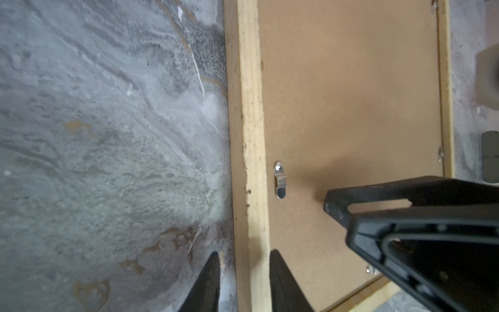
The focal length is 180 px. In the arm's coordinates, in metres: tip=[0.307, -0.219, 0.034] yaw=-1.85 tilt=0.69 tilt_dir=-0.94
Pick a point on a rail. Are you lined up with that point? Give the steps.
Rail: at (250, 108)
Spot straight below the gripper: (234, 253)
Offset right in the picture ≈ 0.005 m
Offset up in the picture ≈ 0.078 m
Picture right, in the arm's axes = (cos(yaw), sin(yaw)) = (cos(-1.85), sin(-1.85)) = (-0.276, -0.961)
Picture up, in the arm's axes = (-sin(yaw), cos(yaw)) = (0.961, -0.276)
Move = offset right × picture right + offset up × picture up = 0.005 × (-0.276, -0.961) + 0.078 × (0.961, -0.276) = (0.074, -0.026) m
Goal = tip + move = (0.307, -0.219) + (0.074, -0.026) = (0.381, -0.245) m
Length of the move = √(0.074² + (-0.026)²) = 0.078 m
Lined up (within 0.02 m)? 0.078 ≥ 0.02, so no
